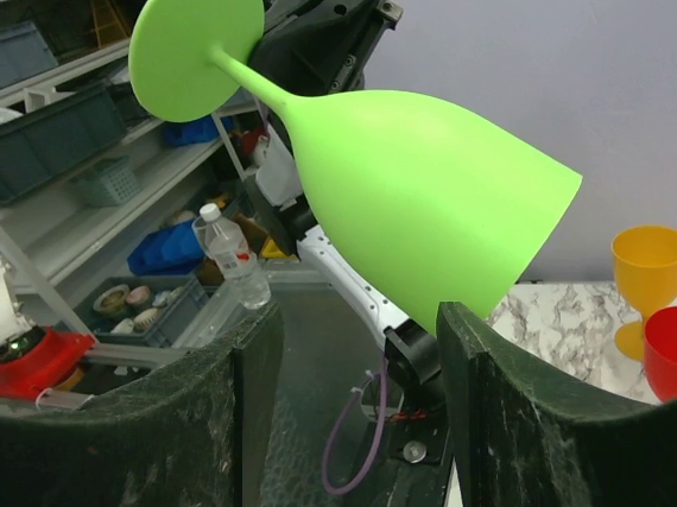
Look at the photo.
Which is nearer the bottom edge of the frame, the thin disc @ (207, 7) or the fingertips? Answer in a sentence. The fingertips are closer to the bottom edge than the thin disc @ (207, 7).
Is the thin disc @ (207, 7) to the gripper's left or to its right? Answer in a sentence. It's left for the thin disc @ (207, 7).
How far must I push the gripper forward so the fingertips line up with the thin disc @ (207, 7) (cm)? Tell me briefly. 12.0 cm from the fingertips.
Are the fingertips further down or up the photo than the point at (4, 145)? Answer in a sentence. In the photo, the fingertips appear further down.
